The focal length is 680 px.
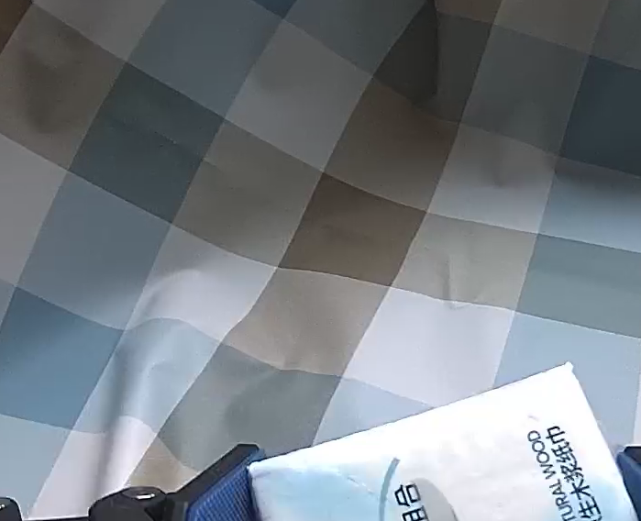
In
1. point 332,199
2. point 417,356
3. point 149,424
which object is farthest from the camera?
point 332,199

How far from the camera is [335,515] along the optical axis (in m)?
0.117

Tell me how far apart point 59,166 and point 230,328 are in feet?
0.403

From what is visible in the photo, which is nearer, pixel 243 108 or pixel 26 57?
pixel 26 57

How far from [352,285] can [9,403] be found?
18.3 centimetres

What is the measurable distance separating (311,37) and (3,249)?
20.0cm

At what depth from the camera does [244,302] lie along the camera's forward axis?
341 millimetres

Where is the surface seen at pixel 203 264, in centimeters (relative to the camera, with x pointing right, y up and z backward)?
(-6.3, -0.2, -36.2)

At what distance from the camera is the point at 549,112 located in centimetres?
37.5

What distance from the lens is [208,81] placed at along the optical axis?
357 millimetres

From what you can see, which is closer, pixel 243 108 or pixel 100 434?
pixel 100 434

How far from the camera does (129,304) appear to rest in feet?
1.141

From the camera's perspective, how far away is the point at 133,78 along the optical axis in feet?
1.113

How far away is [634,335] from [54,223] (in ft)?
0.956

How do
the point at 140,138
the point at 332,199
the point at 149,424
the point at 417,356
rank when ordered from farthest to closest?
1. the point at 332,199
2. the point at 140,138
3. the point at 417,356
4. the point at 149,424

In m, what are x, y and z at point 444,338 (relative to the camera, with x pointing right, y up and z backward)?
(0.056, -0.036, -0.307)

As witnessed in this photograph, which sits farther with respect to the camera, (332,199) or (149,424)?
(332,199)

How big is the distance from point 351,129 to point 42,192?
176mm

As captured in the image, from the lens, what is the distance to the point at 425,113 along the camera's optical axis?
395 millimetres

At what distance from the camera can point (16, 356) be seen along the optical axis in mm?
320

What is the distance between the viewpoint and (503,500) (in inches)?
4.42

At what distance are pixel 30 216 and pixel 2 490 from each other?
13.5 cm

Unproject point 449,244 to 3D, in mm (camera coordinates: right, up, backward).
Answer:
(68, 9, -357)
